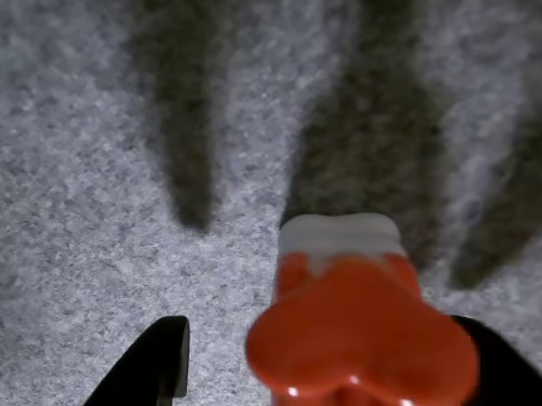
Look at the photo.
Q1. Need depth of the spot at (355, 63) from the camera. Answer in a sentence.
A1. That's 3.4 inches.

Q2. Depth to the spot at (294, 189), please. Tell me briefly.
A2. Estimated at 4.0 inches.

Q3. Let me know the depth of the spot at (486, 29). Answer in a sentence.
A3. It's 3.4 inches away.

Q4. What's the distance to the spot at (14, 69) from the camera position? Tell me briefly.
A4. Maybe 3.1 inches.

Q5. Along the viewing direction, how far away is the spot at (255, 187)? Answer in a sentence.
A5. The camera is 4.0 inches from the spot at (255, 187).

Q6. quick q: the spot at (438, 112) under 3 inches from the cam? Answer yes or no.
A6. no

